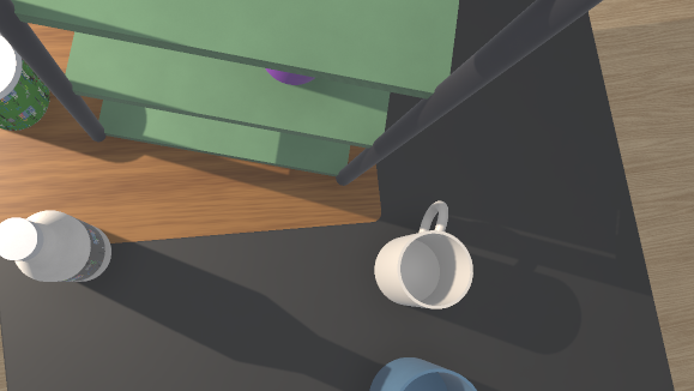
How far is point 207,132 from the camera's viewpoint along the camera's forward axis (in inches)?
26.83

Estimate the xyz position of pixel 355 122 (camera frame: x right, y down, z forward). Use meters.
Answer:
(0.006, -0.062, 0.553)

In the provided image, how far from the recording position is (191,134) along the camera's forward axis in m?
0.677

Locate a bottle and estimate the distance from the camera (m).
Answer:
(53, 247), 0.473 m

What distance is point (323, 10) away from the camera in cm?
39.5

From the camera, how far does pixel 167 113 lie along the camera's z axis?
2.215 ft

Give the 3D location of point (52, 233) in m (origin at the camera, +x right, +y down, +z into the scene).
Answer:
(-0.227, 0.029, 0.474)

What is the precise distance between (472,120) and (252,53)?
1.403 feet

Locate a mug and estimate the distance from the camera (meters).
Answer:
[426, 265], 0.722 meters

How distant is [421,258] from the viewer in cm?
72.2

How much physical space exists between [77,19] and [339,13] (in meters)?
0.158

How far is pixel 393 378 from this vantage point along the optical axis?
0.647 meters

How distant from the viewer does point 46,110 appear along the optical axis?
0.657m

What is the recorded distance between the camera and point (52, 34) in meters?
0.673
